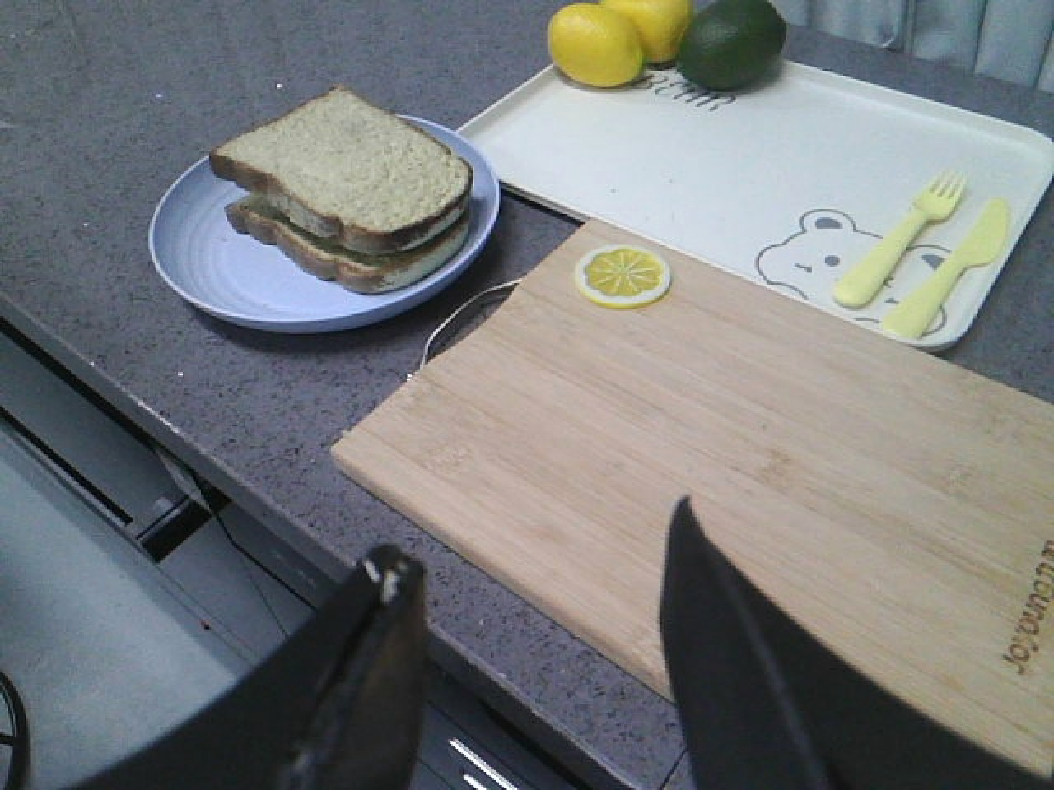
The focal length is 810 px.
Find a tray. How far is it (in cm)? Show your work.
Location: (708, 157)
Edges: (541, 73), (1012, 252)
Size in the image = √((1012 − 541)² + (252 − 73)²) = 504 px
Real size ≈ 37.8 cm
Distance from the camera = focal length × real size ÷ size in the image = 810 × 37.8 ÷ 504 = 60.7 cm
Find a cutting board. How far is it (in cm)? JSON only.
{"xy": [741, 446], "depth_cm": 40.3}
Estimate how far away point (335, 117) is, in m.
0.545
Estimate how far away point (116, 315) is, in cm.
51.3
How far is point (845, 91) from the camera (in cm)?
65.2
